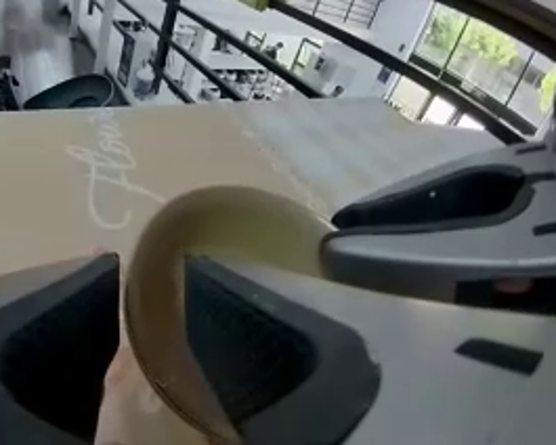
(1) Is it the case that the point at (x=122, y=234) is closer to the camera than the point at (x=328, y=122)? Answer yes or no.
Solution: Yes.
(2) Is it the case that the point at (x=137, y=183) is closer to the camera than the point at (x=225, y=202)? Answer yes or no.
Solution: No.
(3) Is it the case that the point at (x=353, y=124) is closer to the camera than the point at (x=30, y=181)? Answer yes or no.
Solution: No.
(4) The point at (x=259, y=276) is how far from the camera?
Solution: Maybe 3.9 in.
